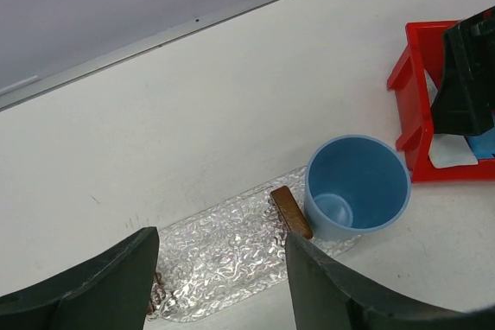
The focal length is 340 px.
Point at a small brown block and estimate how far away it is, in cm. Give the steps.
Position in the image: (291, 216)
Endpoints: (281, 220), (300, 210)
Span in the image = sqrt((300 - 281)^2 + (220 - 210)^2) = 21 px
Actual span: about 2.1 cm
Depth = focal length * actual span / span in the image = 340 * 2.1 / 21 = 34.0 cm
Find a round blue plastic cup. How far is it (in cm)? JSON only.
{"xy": [357, 186], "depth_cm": 36.9}
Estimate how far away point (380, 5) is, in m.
0.496
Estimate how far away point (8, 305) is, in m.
0.066
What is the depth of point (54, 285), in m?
0.084
